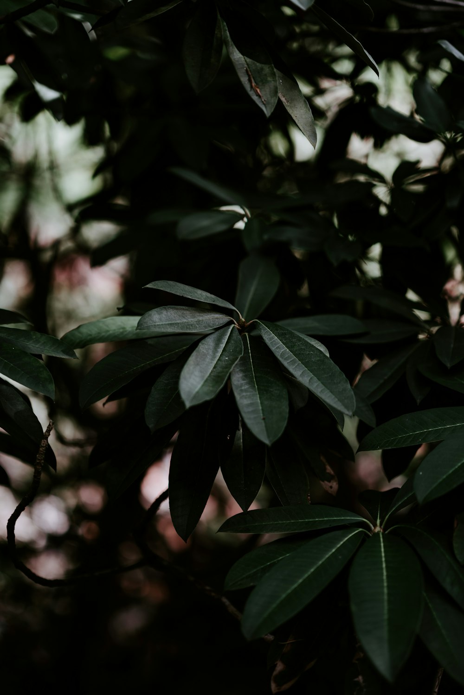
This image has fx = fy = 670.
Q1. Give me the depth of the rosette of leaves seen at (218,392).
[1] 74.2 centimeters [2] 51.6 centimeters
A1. [2] 51.6 centimeters

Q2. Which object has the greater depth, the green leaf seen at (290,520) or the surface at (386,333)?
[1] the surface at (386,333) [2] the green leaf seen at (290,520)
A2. [1] the surface at (386,333)

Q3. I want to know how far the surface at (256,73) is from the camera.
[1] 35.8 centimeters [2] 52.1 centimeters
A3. [2] 52.1 centimeters

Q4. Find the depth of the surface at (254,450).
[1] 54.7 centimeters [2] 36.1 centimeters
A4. [1] 54.7 centimeters

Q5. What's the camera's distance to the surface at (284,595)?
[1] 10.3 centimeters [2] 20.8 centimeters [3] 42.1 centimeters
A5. [3] 42.1 centimeters

